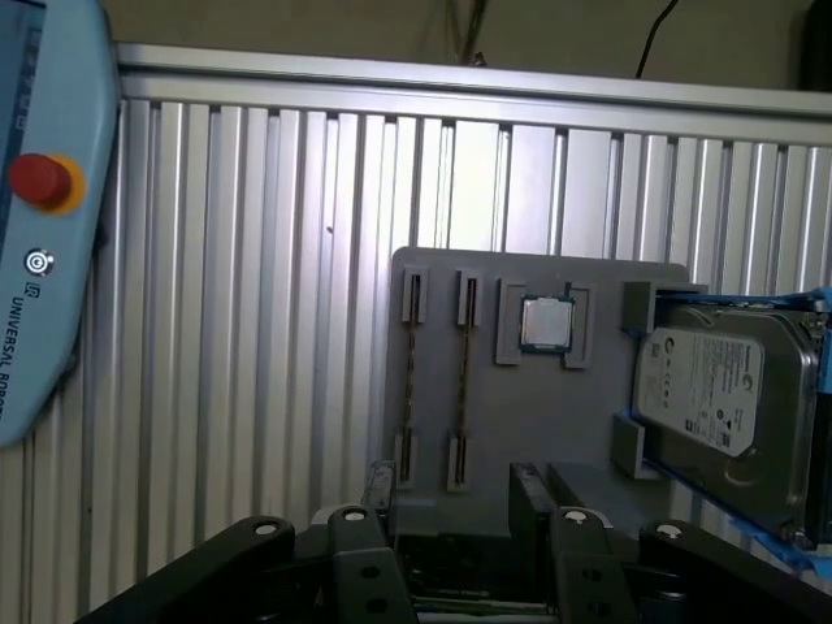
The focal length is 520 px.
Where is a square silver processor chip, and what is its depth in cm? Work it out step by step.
Location: (547, 315)
Edge pixels: (544, 349), (548, 297)
Size in the image = sqrt((548 - 544)**2 + (349 - 297)**2) = 52 px
Actual size ~ 3.4 cm
Depth = focal length * actual size / size in the image = 520 * 3.4 / 52 = 34.0 cm
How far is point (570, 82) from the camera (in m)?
0.349
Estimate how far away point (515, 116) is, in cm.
35.1
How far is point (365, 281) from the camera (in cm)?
35.4
